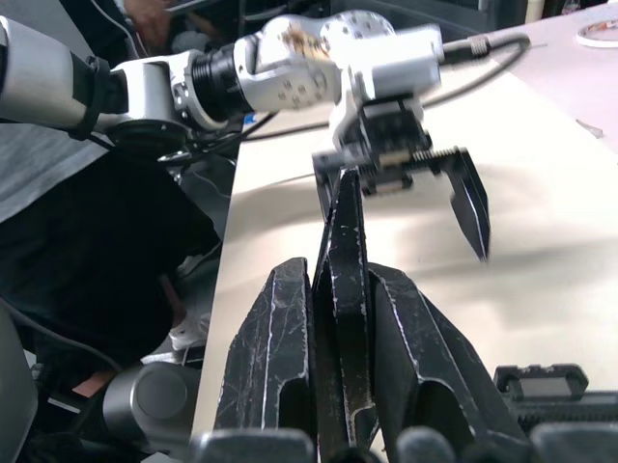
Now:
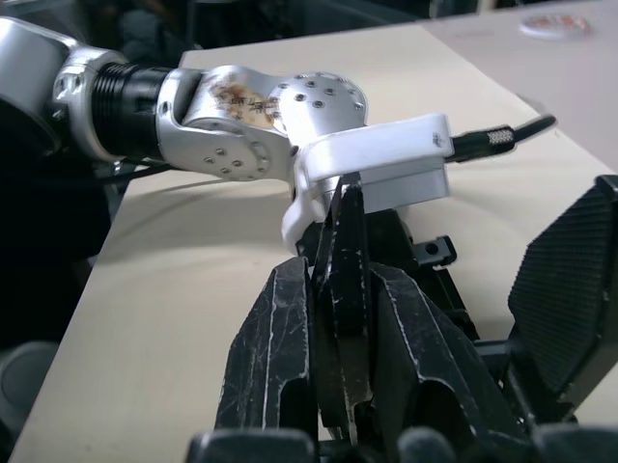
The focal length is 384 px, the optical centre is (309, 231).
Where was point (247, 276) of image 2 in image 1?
hidden
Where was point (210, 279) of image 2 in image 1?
hidden
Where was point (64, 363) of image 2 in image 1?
[205, 399]
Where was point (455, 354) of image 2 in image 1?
on the gripper
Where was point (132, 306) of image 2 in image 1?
hidden
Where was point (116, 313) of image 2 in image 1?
hidden
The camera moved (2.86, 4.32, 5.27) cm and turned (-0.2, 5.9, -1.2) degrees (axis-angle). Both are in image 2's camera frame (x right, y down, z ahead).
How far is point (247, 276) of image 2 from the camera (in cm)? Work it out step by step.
In image 1: hidden, so can't triangulate
Depth by eye ≈ 22.9 cm
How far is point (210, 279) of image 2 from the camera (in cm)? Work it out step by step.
In image 1: hidden, so can't triangulate
Depth by eye ≈ 23.0 cm
